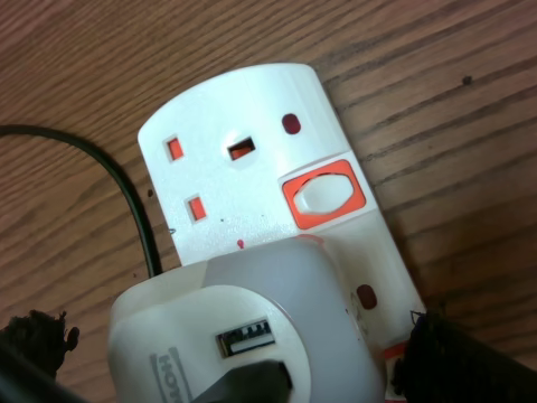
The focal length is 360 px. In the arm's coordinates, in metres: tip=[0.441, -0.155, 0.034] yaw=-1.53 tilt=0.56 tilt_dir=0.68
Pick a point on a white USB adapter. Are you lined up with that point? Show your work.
White USB adapter: pixel (253, 326)
Going straight down, the gripper lands at: (237, 333)
Offset right in the image ≈ 0.009 m
Offset up in the image ≈ 0.008 m
Image right, in the arm's axes = (cos(yaw), sin(yaw)) = (cos(-1.53), sin(-1.53)) = (0.041, -0.999)
Image up, in the arm's axes = (-sin(yaw), cos(yaw)) = (0.999, 0.041)
Move = offset right × image right + offset up × image up = 0.009 × (0.041, -0.999) + 0.008 × (0.999, 0.041) = (0.008, -0.009) m
New position = tip + move = (0.441, -0.155) + (0.008, -0.009) = (0.449, -0.164) m
Distance to move = √(0.008² + (-0.009)²) = 0.012 m
Lined up (within 0.02 m)? 0.012 < 0.02, so yes
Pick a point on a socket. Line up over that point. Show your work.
Socket: pixel (242, 168)
Going straight down, the gripper lands at: (237, 333)
Offset right in the image ≈ -0.005 m
Offset up in the image ≈ 0.044 m
Image right, in the arm's axes = (cos(yaw), sin(yaw)) = (cos(-1.53), sin(-1.53)) = (0.041, -0.999)
Image up, in the arm's axes = (-sin(yaw), cos(yaw)) = (0.999, 0.041)
Move = offset right × image right + offset up × image up = -0.005 × (0.041, -0.999) + 0.044 × (0.999, 0.041) = (0.044, 0.007) m
New position = tip + move = (0.441, -0.155) + (0.044, 0.007) = (0.485, -0.148) m
Distance to move = √(0.044² + 0.007²) = 0.045 m
Lined up before the move (within 0.02 m)? 0.045 ≥ 0.02, so no
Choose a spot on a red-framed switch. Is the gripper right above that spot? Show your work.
Red-framed switch: pixel (322, 195)
Going straight down, the gripper lands at: (237, 333)
Offset right in the image ≈ 0.019 m
Offset up in the image ≈ 0.036 m
Image right, in the arm's axes = (cos(yaw), sin(yaw)) = (cos(-1.53), sin(-1.53)) = (0.041, -0.999)
Image up, in the arm's axes = (-sin(yaw), cos(yaw)) = (0.999, 0.041)
Move = offset right × image right + offset up × image up = 0.019 × (0.041, -0.999) + 0.036 × (0.999, 0.041) = (0.037, -0.018) m
New position = tip + move = (0.441, -0.155) + (0.037, -0.018) = (0.478, -0.173) m
Distance to move = √(0.037² + (-0.018)²) = 0.041 m
Lined up (within 0.02 m)? 0.041 ≥ 0.02, so no
